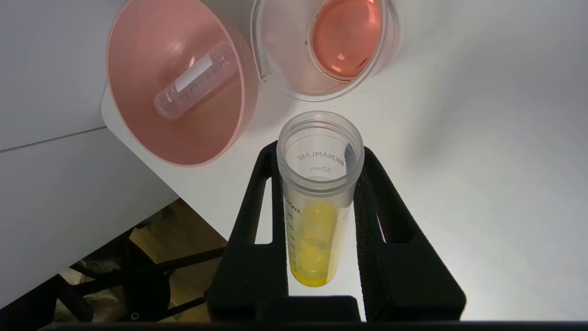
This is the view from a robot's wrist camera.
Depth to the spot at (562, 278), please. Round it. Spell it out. Twenty-six centimetres.
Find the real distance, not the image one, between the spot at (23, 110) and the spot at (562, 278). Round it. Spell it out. Fifty-five centimetres.
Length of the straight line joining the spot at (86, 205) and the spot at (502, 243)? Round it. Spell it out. Sixty-three centimetres.
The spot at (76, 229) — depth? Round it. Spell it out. Fifty-seven centimetres.
